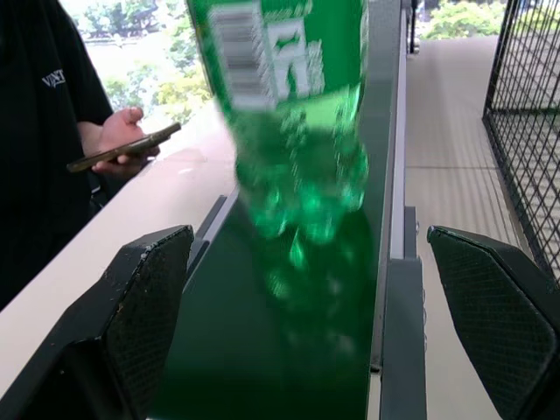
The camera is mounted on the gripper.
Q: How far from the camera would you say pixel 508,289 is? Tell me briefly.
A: Pixel 508,289 has a depth from the camera of 2.6 in.
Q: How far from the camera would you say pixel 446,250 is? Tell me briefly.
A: Pixel 446,250 has a depth from the camera of 3.6 in.
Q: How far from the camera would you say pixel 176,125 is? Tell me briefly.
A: Pixel 176,125 has a depth from the camera of 17.8 in.
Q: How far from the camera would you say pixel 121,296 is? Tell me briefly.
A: Pixel 121,296 has a depth from the camera of 2.4 in.
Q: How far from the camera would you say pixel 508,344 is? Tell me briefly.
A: Pixel 508,344 has a depth from the camera of 2.6 in.
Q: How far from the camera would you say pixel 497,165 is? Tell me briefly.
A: Pixel 497,165 has a depth from the camera of 12.1 in.
